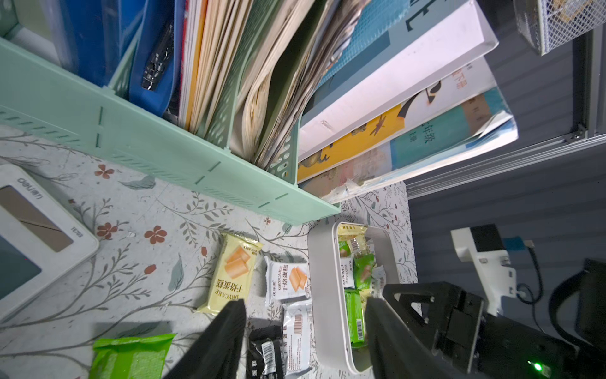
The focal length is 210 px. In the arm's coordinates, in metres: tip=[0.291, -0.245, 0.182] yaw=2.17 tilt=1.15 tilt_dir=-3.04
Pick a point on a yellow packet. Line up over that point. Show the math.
Yellow packet: pixel (232, 277)
Spot straight below the gripper: (172, 306)
Gap right in the picture ~ 0.047 m
Gap up in the picture ~ 0.026 m
Picture right, in the arm's axes = (cos(yaw), sin(yaw)) = (cos(2.17), sin(2.17)) = (-0.564, 0.826)
Picture up, in the arm's axes = (-sin(yaw), cos(yaw)) = (-0.826, -0.564)
Move = gap right * picture right + gap up * picture up = 0.047 * (-0.564, 0.826) + 0.026 * (-0.826, -0.564) = (-0.048, 0.024) m
New position = tip + move = (0.291, -0.245) + (-0.048, 0.024) = (0.243, -0.221) m
Length of the move = sqrt((-0.048)**2 + 0.024**2) = 0.054 m
Lined up to begin with (within 0.02 m)? 0.054 >= 0.02, so no
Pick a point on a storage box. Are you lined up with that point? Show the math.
Storage box: pixel (337, 356)
Spot straight below the gripper: (172, 306)
Gap right in the picture ~ 0.195 m
Gap up in the picture ~ -0.056 m
Picture right, in the arm's axes = (cos(yaw), sin(yaw)) = (cos(2.17), sin(2.17)) = (-0.564, 0.826)
Picture up, in the arm's axes = (-sin(yaw), cos(yaw)) = (-0.826, -0.564)
Move = gap right * picture right + gap up * picture up = 0.195 * (-0.564, 0.826) + (-0.056) * (-0.826, -0.564) = (-0.064, 0.193) m
New position = tip + move = (0.291, -0.245) + (-0.064, 0.193) = (0.227, -0.052) m
Length of the move = sqrt((-0.064)**2 + 0.193**2) = 0.203 m
Lined up (within 0.02 m)? 0.203 >= 0.02, so no
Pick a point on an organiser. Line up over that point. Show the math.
Organiser: pixel (57, 107)
Spot straight below the gripper: (172, 306)
Gap right in the picture ~ -0.115 m
Gap up in the picture ~ 0.112 m
Picture right, in the arm's axes = (cos(yaw), sin(yaw)) = (cos(2.17), sin(2.17)) = (-0.564, 0.826)
Picture up, in the arm's axes = (-sin(yaw), cos(yaw)) = (-0.826, -0.564)
Move = gap right * picture right + gap up * picture up = -0.115 * (-0.564, 0.826) + 0.112 * (-0.826, -0.564) = (-0.028, -0.158) m
New position = tip + move = (0.291, -0.245) + (-0.028, -0.158) = (0.263, -0.403) m
Length of the move = sqrt((-0.028)**2 + (-0.158)**2) = 0.160 m
Lined up to begin with (within 0.02 m)? 0.160 >= 0.02, so no
